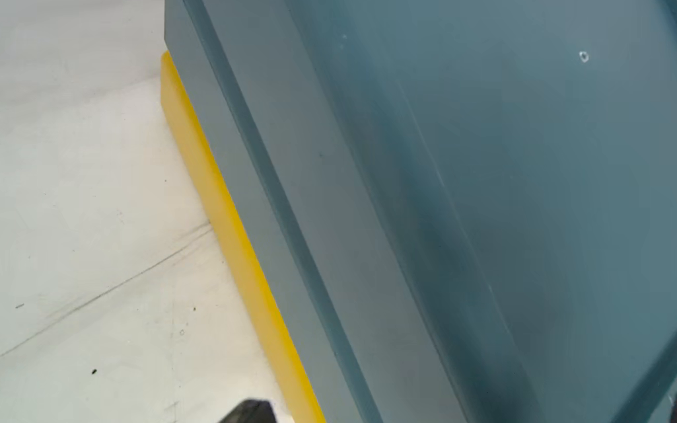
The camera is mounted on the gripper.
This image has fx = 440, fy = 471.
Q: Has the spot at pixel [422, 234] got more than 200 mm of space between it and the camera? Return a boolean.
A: False
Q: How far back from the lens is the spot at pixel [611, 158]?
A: ~134 mm.
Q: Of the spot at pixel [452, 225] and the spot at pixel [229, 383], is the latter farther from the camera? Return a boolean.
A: True
